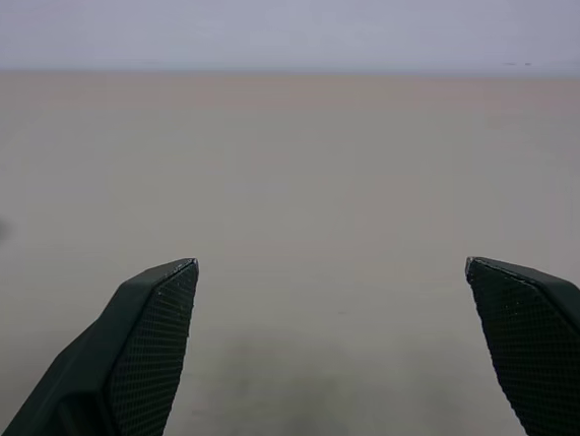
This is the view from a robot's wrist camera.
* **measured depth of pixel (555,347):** 7 centimeters
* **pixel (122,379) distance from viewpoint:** 6 centimeters
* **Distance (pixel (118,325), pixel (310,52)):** 48 centimeters
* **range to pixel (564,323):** 7 centimeters
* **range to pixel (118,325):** 7 centimeters
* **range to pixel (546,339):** 7 centimeters
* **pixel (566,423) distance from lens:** 7 centimeters
